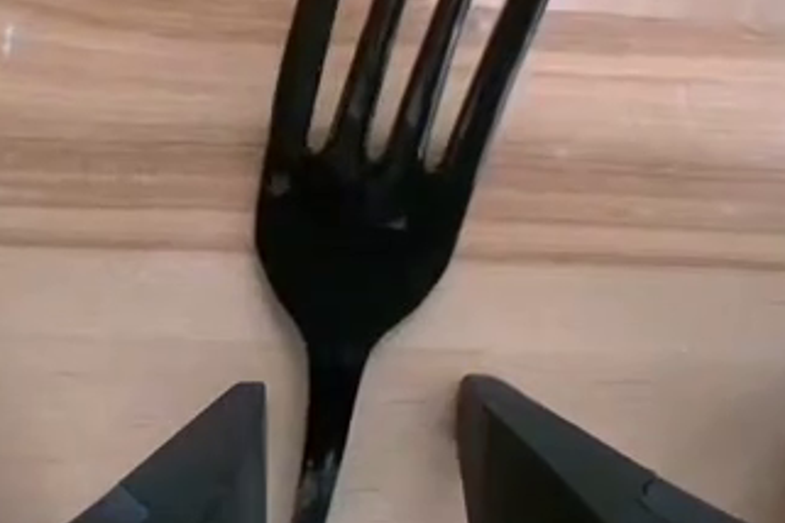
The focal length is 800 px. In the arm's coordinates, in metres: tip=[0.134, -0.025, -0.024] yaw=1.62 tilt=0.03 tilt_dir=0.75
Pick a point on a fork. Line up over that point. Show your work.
Fork: at (360, 213)
Where the gripper would land: (362, 411)
Gap right in the image: about -0.002 m
Gap up in the image: about 0.029 m
Image right, in the arm's axes = (cos(yaw), sin(yaw)) = (cos(1.62), sin(1.62)) = (-0.049, 0.999)
Image up, in the arm's axes = (-sin(yaw), cos(yaw)) = (-0.999, -0.049)
Move = gap right * image right + gap up * image up = -0.002 * (-0.049, 0.999) + 0.029 * (-0.999, -0.049) = (-0.029, -0.003) m
Goal = tip + move = (0.134, -0.025) + (-0.029, -0.003) = (0.105, -0.028) m
Length of the move = sqrt((-0.029)^2 + (-0.003)^2) = 0.029 m
Already lined up (within 0.02 m)? 0.029 >= 0.02, so no
